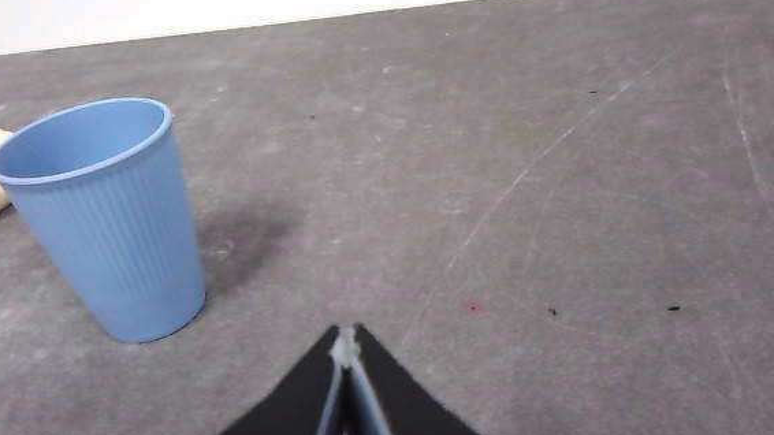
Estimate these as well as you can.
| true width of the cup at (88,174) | 72 millimetres |
